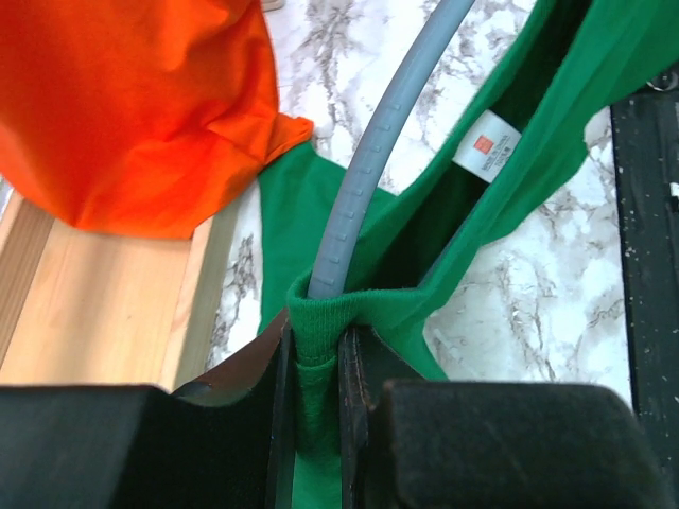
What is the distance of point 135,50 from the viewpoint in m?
0.315

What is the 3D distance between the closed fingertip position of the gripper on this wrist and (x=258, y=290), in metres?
0.297

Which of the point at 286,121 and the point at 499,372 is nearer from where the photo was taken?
the point at 499,372

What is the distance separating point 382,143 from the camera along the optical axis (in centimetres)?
10.9

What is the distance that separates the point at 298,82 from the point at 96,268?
32.2 cm

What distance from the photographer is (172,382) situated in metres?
0.363

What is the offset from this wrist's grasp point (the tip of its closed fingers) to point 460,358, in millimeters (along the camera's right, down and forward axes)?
(118, 74, 241)

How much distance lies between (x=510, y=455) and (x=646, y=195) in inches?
19.43

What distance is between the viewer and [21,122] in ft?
1.175

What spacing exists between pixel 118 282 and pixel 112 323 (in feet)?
0.148

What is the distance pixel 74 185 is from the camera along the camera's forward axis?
17.32 inches

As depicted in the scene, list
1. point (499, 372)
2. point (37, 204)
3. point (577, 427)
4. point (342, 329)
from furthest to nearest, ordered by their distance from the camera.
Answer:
1. point (37, 204)
2. point (499, 372)
3. point (342, 329)
4. point (577, 427)

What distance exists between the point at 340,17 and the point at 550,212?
36.1 centimetres

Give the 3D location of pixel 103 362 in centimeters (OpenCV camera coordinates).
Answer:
(-24.7, 10.5, 42.4)

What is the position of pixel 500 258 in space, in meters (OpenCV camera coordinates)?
(0.157, -0.002, 0.415)

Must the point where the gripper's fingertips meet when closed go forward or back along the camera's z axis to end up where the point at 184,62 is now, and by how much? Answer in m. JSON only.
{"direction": "forward", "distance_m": 0.173}

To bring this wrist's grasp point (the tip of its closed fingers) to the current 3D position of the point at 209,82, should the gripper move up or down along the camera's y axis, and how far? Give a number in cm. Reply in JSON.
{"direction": "up", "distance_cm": 17.1}

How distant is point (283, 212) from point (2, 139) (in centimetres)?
25.9

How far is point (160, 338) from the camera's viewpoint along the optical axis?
1.392 feet

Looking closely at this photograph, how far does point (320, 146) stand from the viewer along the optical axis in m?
0.479

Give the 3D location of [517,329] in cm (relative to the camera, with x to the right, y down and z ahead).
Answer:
(16.5, 6.6, 39.3)

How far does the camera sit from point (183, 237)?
42.5cm

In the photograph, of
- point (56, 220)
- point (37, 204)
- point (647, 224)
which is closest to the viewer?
point (647, 224)

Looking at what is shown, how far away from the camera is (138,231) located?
440mm

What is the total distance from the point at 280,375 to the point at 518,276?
14.72 inches

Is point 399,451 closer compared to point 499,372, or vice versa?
point 399,451
